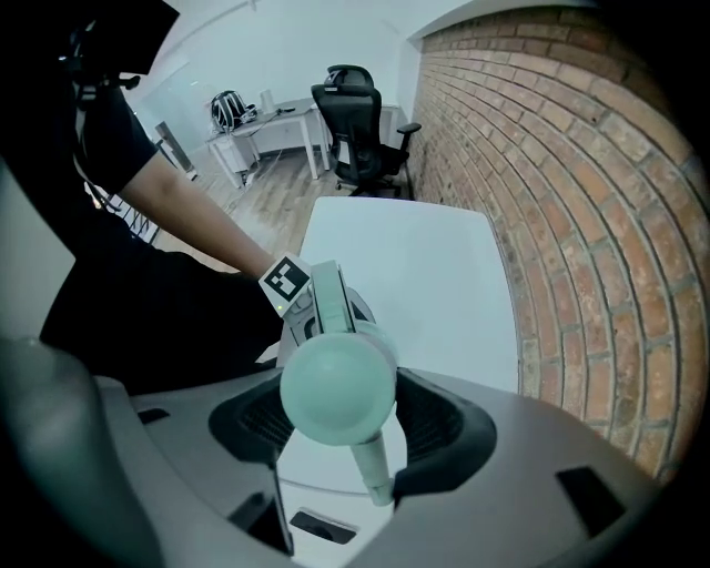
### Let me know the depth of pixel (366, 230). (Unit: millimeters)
Pixel (366, 230) sits about 473 mm away.

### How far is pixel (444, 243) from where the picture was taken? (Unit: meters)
It's about 0.44 m away.

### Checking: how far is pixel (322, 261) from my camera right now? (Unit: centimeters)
Its depth is about 44 cm.

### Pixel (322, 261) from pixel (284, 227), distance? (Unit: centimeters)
I'd say 122 cm.

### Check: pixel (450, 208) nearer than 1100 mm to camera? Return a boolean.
True

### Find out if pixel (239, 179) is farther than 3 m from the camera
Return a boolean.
False

